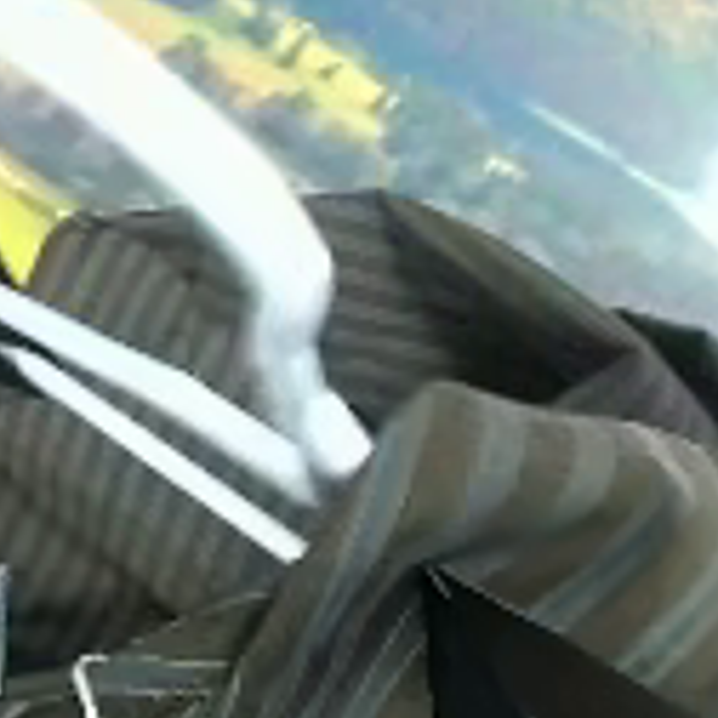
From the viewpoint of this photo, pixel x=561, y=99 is 51.6cm away.
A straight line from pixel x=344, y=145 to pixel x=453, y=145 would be 4.2cm long.
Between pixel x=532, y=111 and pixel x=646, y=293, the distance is 8.2cm.
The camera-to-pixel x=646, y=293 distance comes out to 50.4cm.
